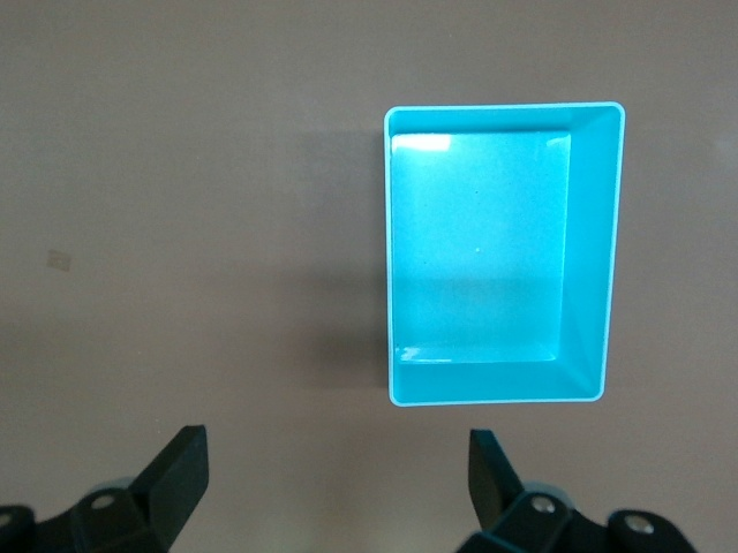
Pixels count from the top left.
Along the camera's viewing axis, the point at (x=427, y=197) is 55.3 cm out.
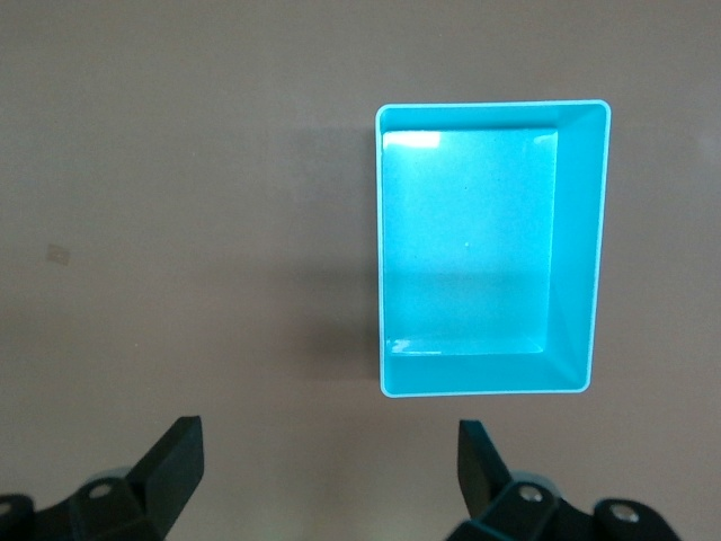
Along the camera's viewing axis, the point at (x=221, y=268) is 57.3 cm out.
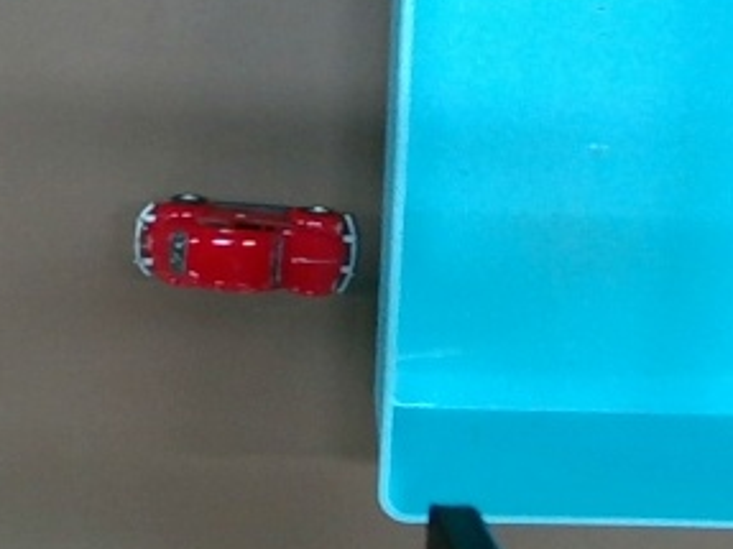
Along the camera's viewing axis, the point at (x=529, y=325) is 56.4 cm out.
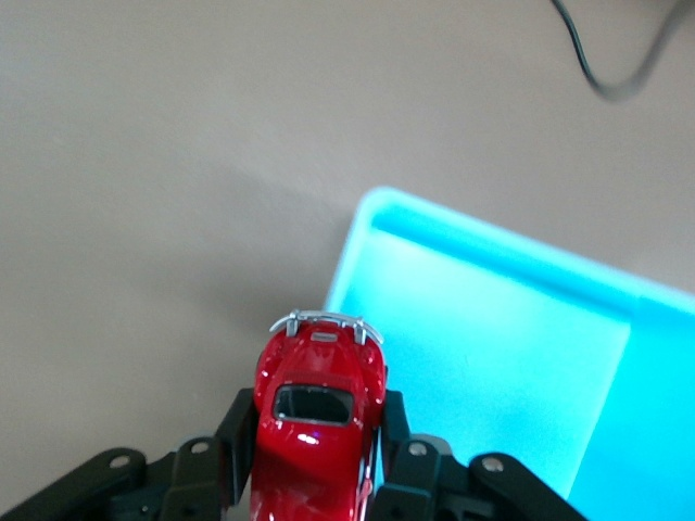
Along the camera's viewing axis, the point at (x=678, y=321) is 26.8 cm out.
